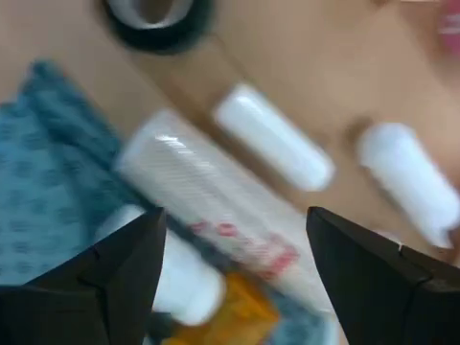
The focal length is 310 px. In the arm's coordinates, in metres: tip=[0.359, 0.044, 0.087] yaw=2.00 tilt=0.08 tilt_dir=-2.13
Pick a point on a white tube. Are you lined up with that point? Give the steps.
White tube: pixel (208, 207)
Going straight down, the gripper lands at: (240, 171)
Gap right in the picture ≈ -0.017 m
Gap up in the picture ≈ -0.015 m
Picture right, in the arm's axes = (cos(yaw), sin(yaw)) = (cos(2.00), sin(2.00)) = (-0.416, 0.909)
Picture up, in the arm's axes = (-sin(yaw), cos(yaw)) = (-0.909, -0.416)
Move = gap right × picture right + gap up × picture up = -0.017 × (-0.416, 0.909) + (-0.015) × (-0.909, -0.416) = (0.021, -0.009) m
Goal = tip + move = (0.359, 0.044) + (0.021, -0.009) = (0.380, 0.035) m
Length of the move = √(0.021² + (-0.009)²) = 0.023 m
Lined up (within 0.02 m)? 0.023 ≥ 0.02, so no
